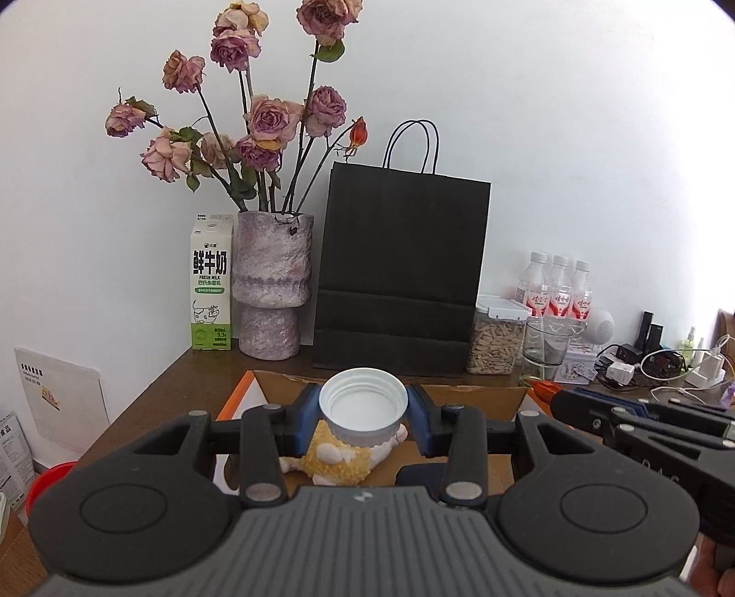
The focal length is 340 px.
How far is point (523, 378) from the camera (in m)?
0.55
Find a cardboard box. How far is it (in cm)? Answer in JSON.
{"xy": [258, 388], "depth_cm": 35.4}
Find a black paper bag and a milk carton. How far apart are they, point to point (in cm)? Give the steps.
Black paper bag: at (404, 237), depth ≈ 52.1 cm
Milk carton: at (210, 257), depth ≈ 52.5 cm
Difference across the image ≈ 31.8 cm
Depth difference = 52.5 - 52.1 = 0.4 cm
Straight-line distance = √(difference across the image² + depth difference²) = √(31.8² + 0.4²) = 31.8 cm
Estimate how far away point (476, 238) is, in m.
0.51
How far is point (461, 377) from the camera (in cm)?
56.5
